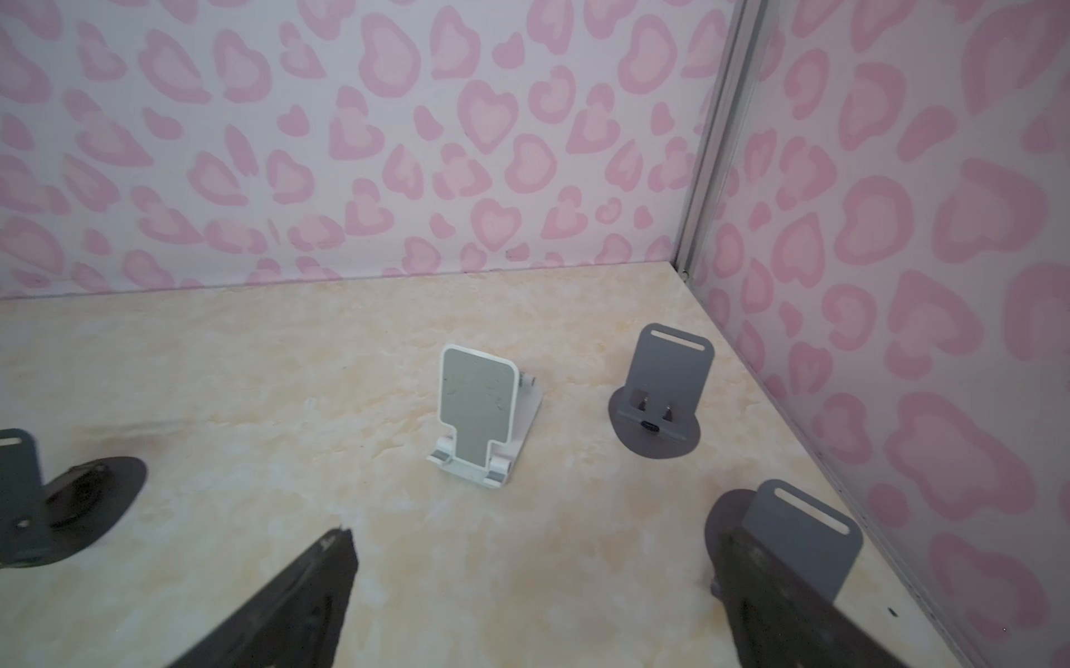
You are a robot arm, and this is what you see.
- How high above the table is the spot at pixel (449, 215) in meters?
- It's 0.068 meters up.
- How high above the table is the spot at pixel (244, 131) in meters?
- It's 0.174 meters up.
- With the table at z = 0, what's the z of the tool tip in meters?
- The drop is 0.191 meters.
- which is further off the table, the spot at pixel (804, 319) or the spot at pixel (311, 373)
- It's the spot at pixel (804, 319).
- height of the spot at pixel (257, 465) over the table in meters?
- It's 0.000 meters up.
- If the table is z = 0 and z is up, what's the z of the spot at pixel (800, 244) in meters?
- Its height is 0.101 meters.
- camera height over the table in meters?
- The camera is at 0.291 meters.
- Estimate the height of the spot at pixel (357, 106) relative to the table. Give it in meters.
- Its height is 0.196 meters.
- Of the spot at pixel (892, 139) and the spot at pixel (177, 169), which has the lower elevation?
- The spot at pixel (177, 169) is lower.
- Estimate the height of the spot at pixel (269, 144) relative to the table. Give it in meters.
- It's 0.160 meters up.
